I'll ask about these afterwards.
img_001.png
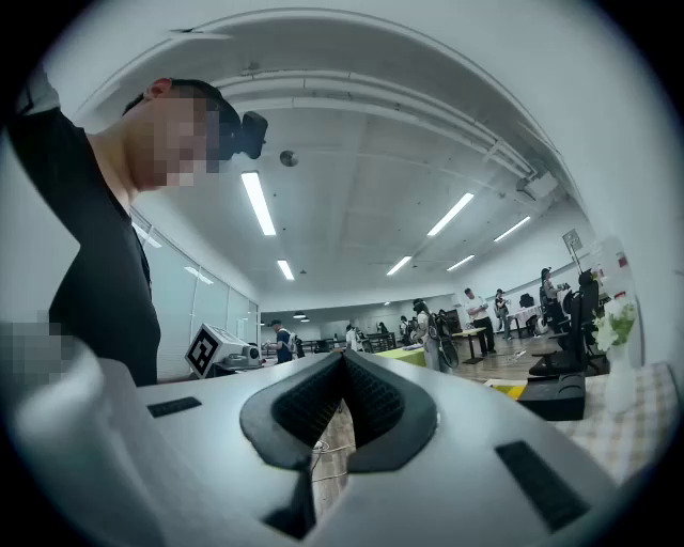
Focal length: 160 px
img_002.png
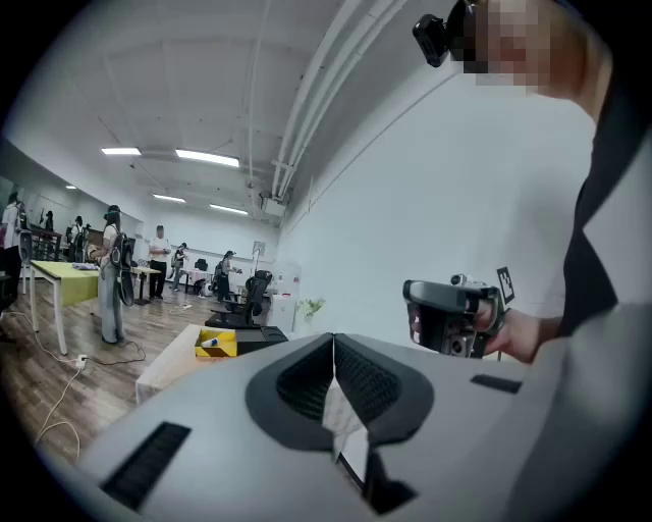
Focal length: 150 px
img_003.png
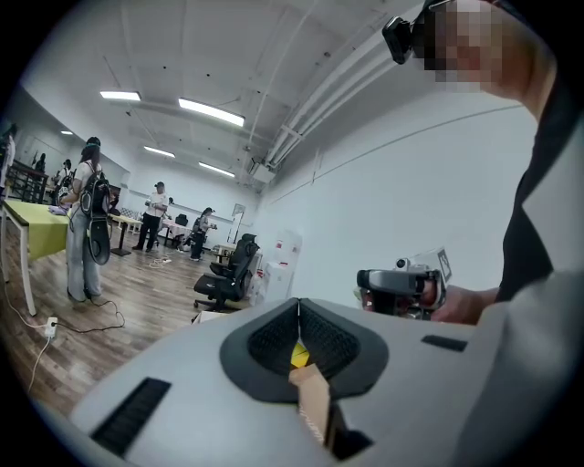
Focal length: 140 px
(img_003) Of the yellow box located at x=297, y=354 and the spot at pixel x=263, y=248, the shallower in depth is the yellow box located at x=297, y=354.
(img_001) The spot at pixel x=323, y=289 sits 5.61 meters from the camera.
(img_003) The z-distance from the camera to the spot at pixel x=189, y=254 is 3.69 meters.
